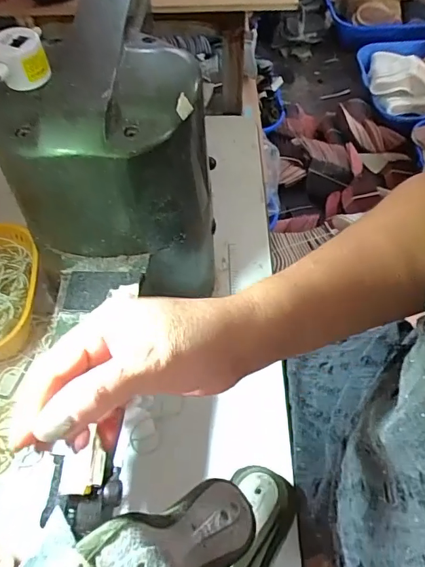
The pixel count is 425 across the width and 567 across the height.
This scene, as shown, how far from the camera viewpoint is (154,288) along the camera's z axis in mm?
610

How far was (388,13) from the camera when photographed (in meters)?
2.086

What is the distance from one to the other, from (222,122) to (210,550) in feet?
2.441

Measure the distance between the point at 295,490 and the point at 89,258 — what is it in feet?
1.068

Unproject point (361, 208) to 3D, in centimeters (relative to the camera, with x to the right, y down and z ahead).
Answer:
(48.0, -24.2, 144.4)

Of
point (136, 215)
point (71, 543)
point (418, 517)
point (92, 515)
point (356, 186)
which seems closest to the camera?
point (71, 543)

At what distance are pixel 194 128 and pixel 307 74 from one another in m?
2.029

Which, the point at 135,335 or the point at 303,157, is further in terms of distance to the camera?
the point at 303,157

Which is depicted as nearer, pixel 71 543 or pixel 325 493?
pixel 71 543

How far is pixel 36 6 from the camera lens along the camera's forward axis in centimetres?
72.1

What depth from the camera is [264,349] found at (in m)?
0.274

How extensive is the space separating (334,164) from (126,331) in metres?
1.594

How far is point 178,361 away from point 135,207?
210mm

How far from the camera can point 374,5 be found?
2.061 m

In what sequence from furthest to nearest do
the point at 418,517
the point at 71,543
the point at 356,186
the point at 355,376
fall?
the point at 356,186
the point at 355,376
the point at 418,517
the point at 71,543

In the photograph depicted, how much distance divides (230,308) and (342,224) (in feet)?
3.744

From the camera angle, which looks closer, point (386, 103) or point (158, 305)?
point (158, 305)

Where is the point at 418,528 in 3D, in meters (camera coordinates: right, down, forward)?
(0.112, 0.134, 0.247)

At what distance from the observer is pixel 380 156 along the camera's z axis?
1.792 metres

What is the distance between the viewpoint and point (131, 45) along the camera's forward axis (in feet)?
1.398

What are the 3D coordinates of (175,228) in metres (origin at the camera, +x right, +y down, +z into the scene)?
(-0.037, -0.056, 0.454)

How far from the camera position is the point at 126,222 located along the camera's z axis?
416 mm

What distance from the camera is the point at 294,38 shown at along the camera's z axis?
2.213 metres
